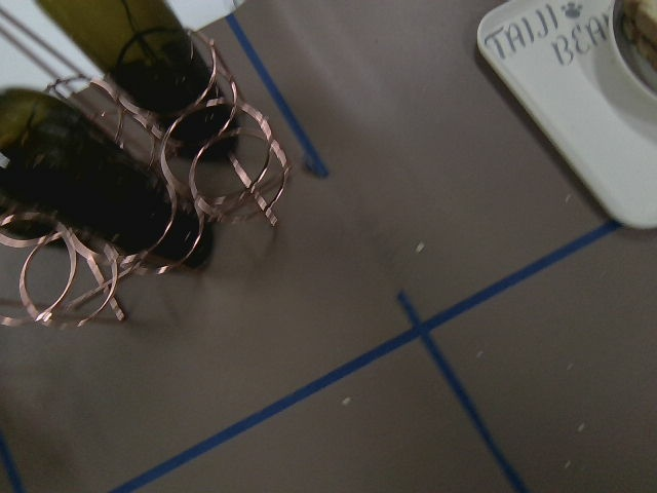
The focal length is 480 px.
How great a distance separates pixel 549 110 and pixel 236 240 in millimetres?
333

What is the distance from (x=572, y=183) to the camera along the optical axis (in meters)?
0.45

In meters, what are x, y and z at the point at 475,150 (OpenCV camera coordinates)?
(0.144, -0.097, 0.468)

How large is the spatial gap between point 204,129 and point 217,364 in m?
0.22

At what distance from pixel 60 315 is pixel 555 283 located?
18.65 inches

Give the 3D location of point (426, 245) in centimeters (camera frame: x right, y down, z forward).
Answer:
(9.2, -0.3, 45.3)

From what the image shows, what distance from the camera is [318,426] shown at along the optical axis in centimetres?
43.0

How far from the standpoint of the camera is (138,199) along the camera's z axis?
34.9 cm

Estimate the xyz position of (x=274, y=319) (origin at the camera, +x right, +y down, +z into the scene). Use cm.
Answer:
(-5.1, 6.7, 45.1)

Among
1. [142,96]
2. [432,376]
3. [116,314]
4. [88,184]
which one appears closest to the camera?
[88,184]

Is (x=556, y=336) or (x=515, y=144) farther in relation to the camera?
(x=515, y=144)

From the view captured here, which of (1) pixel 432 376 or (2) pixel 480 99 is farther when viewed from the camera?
(2) pixel 480 99

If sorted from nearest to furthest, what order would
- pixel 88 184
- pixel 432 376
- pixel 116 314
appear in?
1. pixel 88 184
2. pixel 432 376
3. pixel 116 314

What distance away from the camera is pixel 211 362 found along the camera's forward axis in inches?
17.64

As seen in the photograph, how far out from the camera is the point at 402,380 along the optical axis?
431mm

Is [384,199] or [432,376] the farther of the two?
[384,199]

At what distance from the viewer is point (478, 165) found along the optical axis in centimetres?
46.4

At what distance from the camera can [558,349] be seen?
42.5 cm

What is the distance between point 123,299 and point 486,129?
393mm

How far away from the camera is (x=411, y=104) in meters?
0.48

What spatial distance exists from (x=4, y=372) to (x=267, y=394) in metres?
0.26

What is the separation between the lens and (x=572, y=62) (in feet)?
1.57

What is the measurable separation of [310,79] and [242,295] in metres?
0.23
